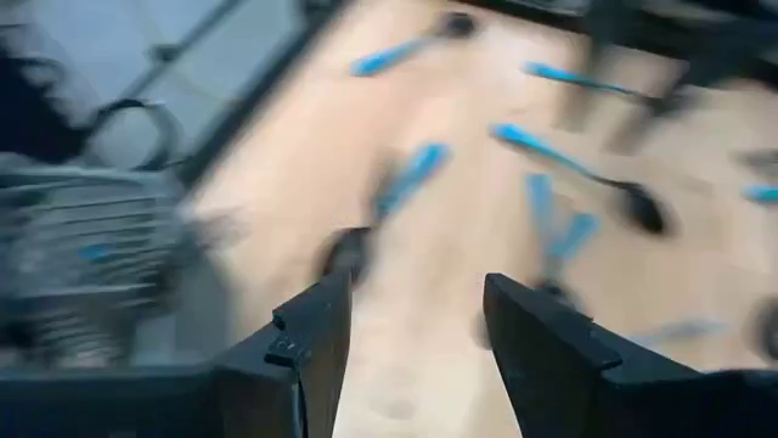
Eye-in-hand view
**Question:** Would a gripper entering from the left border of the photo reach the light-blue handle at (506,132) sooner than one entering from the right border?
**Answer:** no

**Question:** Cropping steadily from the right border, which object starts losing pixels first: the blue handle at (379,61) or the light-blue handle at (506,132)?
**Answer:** the light-blue handle

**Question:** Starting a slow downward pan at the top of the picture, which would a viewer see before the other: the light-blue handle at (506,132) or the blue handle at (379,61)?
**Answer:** the blue handle

